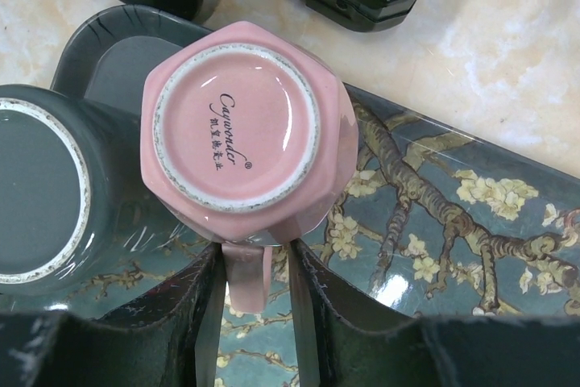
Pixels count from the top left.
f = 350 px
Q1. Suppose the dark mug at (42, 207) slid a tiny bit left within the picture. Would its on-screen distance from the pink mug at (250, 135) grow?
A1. yes

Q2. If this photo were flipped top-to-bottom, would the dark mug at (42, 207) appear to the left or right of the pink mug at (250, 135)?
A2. left

